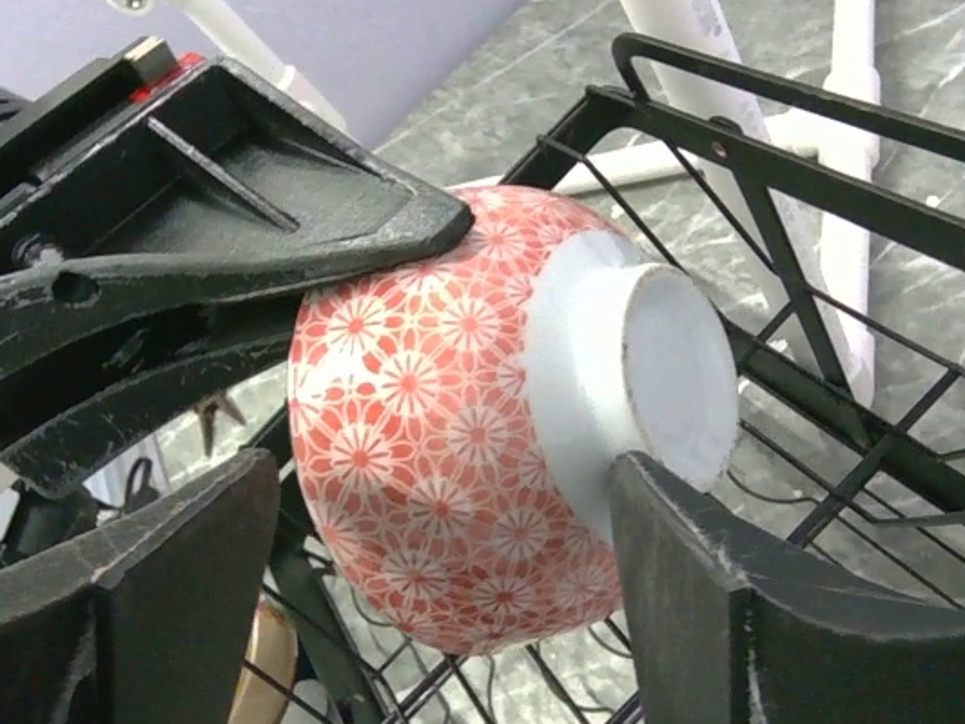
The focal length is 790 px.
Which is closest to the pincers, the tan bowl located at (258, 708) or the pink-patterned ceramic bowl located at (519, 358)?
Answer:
pink-patterned ceramic bowl
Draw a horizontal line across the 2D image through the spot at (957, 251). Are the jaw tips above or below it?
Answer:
below
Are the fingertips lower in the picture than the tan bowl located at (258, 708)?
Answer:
no
